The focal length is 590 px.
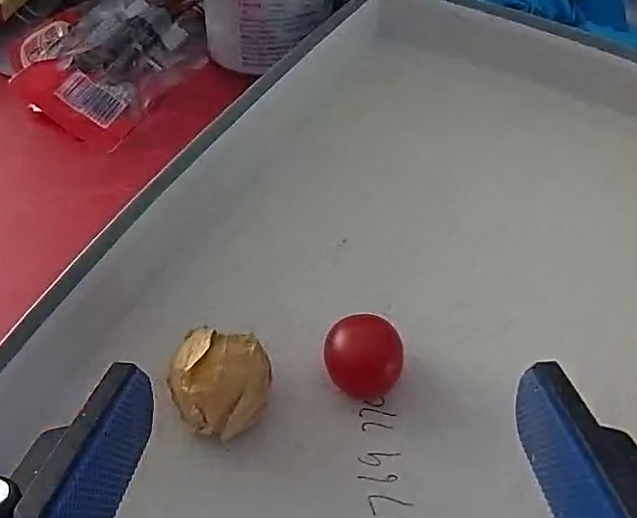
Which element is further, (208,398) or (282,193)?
(282,193)

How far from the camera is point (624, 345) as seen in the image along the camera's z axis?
17.6 centimetres

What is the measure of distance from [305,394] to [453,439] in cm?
4.4

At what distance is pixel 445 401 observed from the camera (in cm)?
16.4

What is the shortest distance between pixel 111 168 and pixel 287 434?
0.468ft

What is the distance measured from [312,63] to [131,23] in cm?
10.5

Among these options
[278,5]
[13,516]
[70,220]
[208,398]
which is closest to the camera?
[13,516]

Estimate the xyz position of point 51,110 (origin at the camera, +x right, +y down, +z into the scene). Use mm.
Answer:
(-122, -66, 243)

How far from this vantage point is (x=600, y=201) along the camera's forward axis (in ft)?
0.72

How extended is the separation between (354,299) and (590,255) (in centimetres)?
9.0

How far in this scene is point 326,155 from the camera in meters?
0.23

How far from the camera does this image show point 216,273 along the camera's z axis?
7.62 inches

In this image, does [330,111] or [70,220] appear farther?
[330,111]

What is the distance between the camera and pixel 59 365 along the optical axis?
159 mm

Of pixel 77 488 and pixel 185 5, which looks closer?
pixel 77 488

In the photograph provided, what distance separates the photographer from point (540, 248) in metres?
0.20

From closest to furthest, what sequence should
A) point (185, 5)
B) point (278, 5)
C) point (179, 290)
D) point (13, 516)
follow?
point (13, 516) → point (179, 290) → point (278, 5) → point (185, 5)

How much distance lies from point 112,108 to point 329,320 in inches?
5.84

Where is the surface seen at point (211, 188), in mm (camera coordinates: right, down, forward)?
(-38, -24, 203)

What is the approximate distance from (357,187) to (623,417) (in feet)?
0.41

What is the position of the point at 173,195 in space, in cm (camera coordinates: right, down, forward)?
(-4.7, -2.0, 18.6)

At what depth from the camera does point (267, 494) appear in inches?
5.71

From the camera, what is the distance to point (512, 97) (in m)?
0.27
